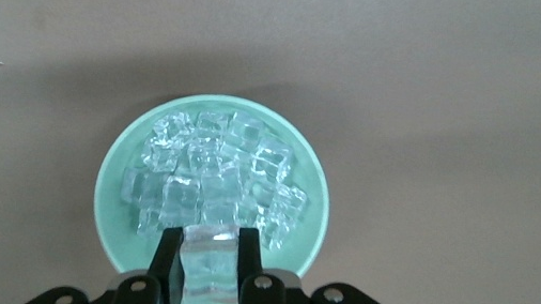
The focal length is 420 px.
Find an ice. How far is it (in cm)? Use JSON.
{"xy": [272, 162], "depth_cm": 25.5}
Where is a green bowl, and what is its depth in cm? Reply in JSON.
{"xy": [129, 251], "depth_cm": 25.4}
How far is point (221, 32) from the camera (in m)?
0.27
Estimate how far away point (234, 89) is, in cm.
27.7
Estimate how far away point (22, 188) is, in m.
0.29
